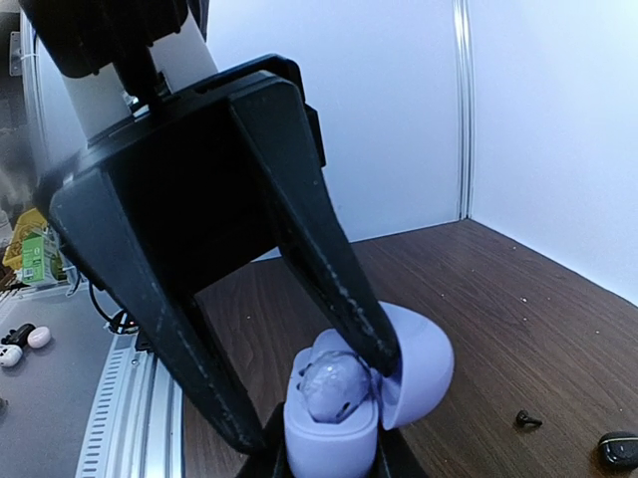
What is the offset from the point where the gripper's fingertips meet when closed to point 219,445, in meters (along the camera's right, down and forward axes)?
(-0.110, 0.162, 0.202)

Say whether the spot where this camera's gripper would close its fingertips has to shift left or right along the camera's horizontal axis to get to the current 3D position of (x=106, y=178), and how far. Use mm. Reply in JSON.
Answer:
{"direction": "left", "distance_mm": 56}

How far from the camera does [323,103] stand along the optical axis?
0.693m

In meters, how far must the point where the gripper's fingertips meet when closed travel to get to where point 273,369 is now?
0.338

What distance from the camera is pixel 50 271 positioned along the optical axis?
24.52 inches

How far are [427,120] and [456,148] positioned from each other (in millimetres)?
122

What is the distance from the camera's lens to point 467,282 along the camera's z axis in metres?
0.562

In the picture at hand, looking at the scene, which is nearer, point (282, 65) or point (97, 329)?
point (282, 65)

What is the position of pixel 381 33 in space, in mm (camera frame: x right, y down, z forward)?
(133, -469, 674)

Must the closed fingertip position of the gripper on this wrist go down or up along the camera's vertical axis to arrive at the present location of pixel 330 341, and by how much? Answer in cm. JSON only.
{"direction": "up", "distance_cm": 2.8}

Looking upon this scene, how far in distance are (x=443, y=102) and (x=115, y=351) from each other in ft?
2.907

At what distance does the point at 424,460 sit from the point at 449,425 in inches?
2.02

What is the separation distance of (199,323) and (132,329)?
0.494 metres

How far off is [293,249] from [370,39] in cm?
72.7

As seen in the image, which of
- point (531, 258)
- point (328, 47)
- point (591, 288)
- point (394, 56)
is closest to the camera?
point (591, 288)

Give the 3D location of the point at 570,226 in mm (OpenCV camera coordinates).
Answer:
(501, -21, 559)

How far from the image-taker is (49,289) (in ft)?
2.022

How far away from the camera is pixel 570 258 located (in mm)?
566

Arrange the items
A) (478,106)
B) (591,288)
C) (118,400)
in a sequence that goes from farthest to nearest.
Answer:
(478,106), (591,288), (118,400)

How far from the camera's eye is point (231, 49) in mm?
595

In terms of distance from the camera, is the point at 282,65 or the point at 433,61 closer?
the point at 282,65

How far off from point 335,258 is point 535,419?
352 millimetres

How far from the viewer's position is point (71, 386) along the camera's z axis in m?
0.351

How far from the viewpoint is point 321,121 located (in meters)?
0.706

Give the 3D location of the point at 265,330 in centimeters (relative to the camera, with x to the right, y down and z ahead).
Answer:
(-8.6, 13.8, 48.3)

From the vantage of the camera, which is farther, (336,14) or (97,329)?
(336,14)

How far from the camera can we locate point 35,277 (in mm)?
597
